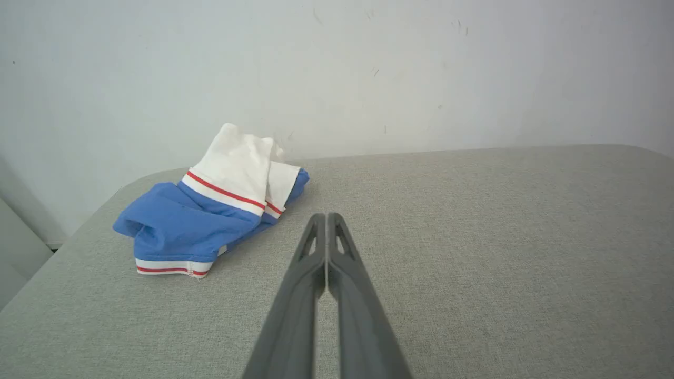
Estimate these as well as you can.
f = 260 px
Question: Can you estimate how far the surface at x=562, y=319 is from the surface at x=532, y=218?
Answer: 129 mm

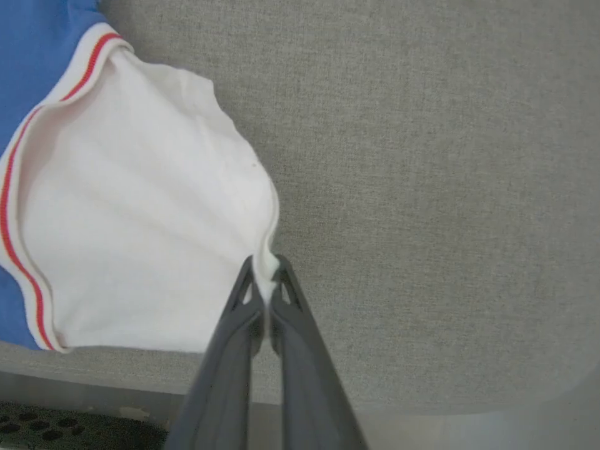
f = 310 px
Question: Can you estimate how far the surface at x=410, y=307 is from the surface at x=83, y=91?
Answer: 199 mm

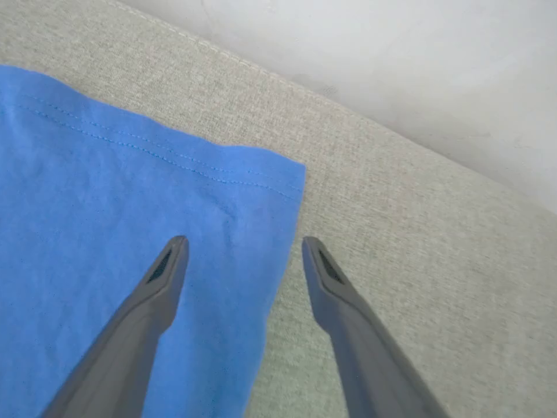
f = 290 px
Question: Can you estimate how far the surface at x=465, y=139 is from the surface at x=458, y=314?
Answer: 224 mm

